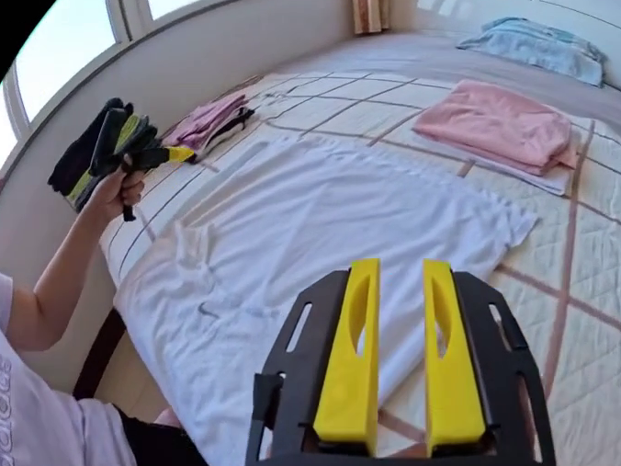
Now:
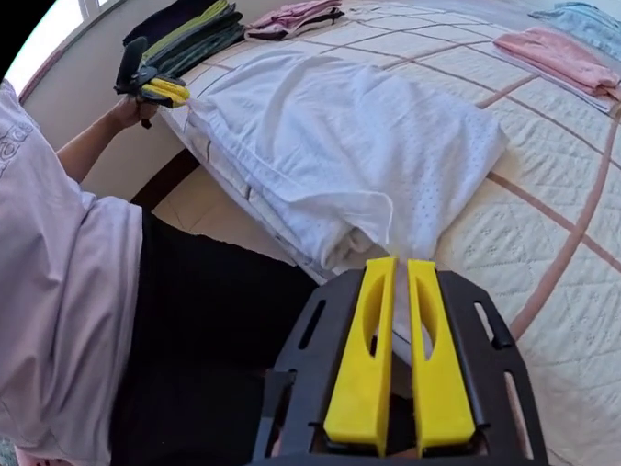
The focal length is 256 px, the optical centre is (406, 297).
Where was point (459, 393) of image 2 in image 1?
moved
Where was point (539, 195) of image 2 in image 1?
hidden
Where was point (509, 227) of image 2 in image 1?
out of view
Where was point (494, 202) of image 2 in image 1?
out of view
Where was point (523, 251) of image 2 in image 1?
out of view
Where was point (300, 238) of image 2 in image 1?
out of view
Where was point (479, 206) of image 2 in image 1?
out of view
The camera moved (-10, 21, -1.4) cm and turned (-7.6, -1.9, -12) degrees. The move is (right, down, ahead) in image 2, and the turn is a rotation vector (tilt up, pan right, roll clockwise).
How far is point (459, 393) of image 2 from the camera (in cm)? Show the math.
In image 1: it moved, so can't triangulate
Depth ≈ 6.9 cm
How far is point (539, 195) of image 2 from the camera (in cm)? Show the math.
In image 1: hidden, so can't triangulate
Depth ≈ 23.2 cm
